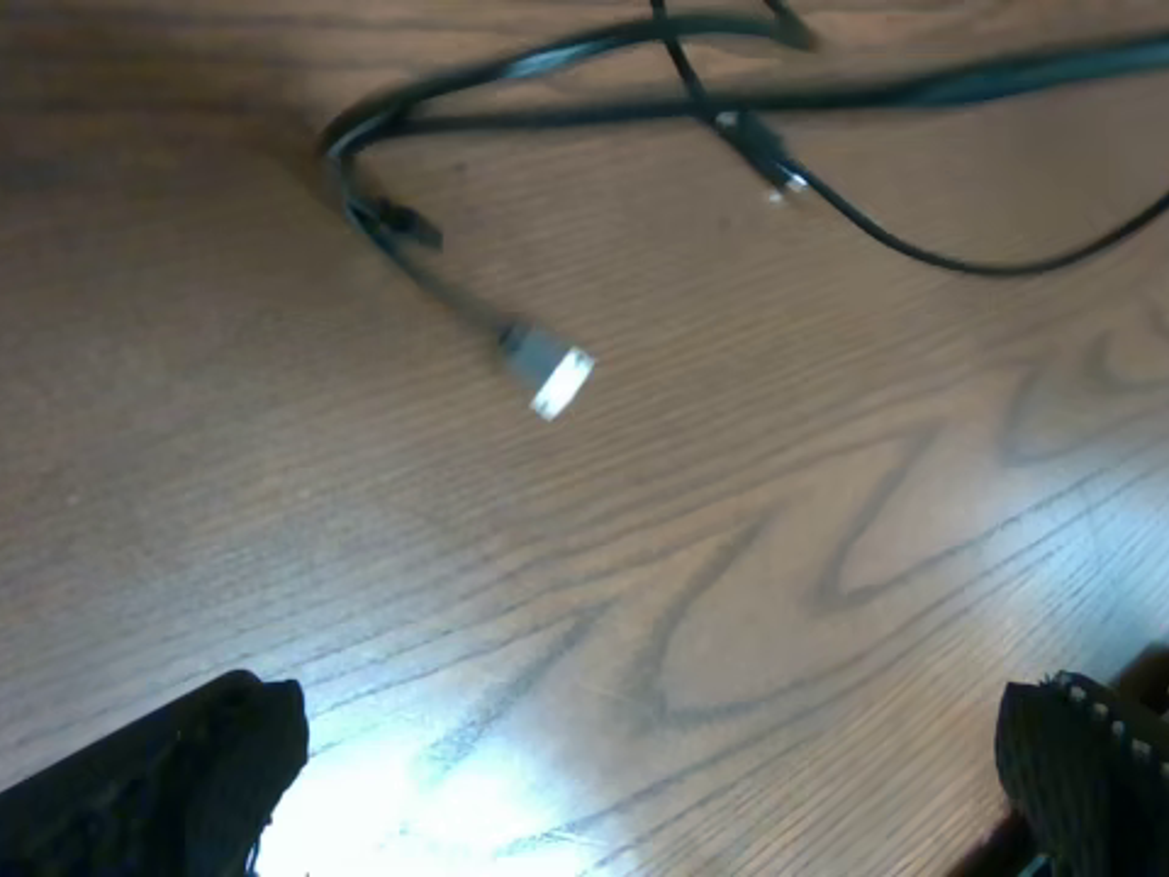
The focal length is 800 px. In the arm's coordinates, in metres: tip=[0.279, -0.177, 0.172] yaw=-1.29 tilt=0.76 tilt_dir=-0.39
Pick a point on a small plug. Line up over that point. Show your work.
Small plug: pixel (551, 366)
Spot straight below the gripper: (365, 599)
Error right in the image ≈ 0.060 m
Error up in the image ≈ 0.082 m
Image right, in the arm's axes = (cos(yaw), sin(yaw)) = (cos(-1.29), sin(-1.29)) = (0.277, -0.961)
Image up, in the arm's axes = (-sin(yaw), cos(yaw)) = (0.961, 0.277)
Move = error right × image right + error up × image up = 0.060 × (0.277, -0.961) + 0.082 × (0.961, 0.277) = (0.095, -0.035) m
Goal = tip + move = (0.279, -0.177) + (0.095, -0.035) = (0.374, -0.212) m
Distance to move = √(0.095² + (-0.035)²) = 0.101 m
Already lined up (within 0.02 m)? 0.101 ≥ 0.02, so no
